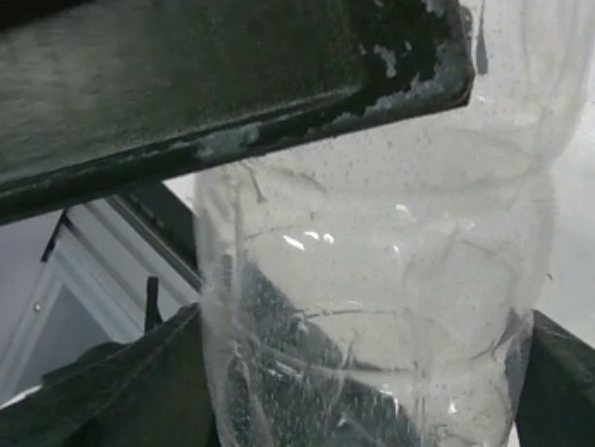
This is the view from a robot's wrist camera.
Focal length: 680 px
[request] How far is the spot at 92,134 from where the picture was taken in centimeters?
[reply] ~8.3 cm
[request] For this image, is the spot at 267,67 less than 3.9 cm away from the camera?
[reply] no
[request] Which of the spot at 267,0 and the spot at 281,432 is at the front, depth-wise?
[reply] the spot at 267,0
